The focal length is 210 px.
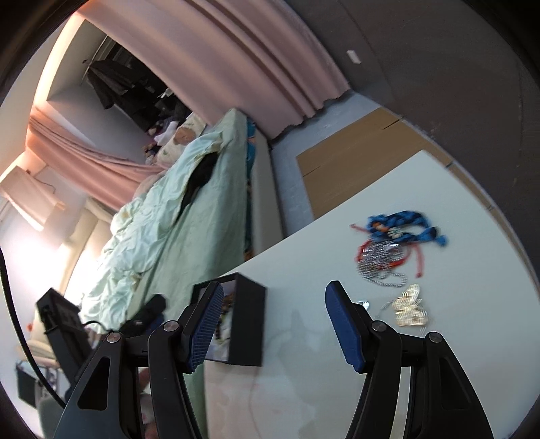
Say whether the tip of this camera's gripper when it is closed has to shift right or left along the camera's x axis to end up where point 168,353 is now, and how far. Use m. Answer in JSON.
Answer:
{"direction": "left", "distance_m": 0.038}

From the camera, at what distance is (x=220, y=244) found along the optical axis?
19.60 inches

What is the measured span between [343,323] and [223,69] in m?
1.58

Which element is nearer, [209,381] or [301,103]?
[209,381]

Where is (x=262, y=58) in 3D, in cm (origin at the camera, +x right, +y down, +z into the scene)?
(-6.8, -114.1, 101.4)

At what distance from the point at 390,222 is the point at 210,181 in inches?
26.06

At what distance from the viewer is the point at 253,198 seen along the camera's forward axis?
0.81m

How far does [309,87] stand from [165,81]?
106.9 cm

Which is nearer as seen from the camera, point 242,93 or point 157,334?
point 157,334

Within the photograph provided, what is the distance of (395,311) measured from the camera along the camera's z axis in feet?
0.55

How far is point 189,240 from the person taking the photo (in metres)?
0.56

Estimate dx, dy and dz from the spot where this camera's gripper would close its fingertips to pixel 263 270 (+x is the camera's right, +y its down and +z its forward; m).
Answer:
(-0.016, 0.022, 0.185)

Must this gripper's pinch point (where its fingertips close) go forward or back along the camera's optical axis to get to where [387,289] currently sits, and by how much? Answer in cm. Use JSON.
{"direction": "forward", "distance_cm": 5.5}

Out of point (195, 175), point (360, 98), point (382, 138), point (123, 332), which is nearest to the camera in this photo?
point (123, 332)

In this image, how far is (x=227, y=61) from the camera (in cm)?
103.9

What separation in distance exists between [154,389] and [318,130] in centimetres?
151.1

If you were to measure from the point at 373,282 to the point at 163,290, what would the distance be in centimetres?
53.1

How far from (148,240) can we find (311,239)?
69.7 centimetres

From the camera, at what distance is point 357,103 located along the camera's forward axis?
1173 millimetres

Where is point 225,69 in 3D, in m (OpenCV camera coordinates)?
(-0.326, -1.131, 1.084)

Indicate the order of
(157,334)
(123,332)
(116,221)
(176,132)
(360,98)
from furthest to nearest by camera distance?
(176,132) > (116,221) > (360,98) > (123,332) > (157,334)

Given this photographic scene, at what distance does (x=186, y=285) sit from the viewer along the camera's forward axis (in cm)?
44.0

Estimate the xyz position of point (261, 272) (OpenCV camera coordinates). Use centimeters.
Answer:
(-1.7, 6.0, 31.4)

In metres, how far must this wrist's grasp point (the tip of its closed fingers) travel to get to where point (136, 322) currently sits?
0.13

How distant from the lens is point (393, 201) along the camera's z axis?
0.22 metres

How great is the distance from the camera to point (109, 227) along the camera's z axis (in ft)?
6.15

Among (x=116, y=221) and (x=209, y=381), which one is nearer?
(x=209, y=381)
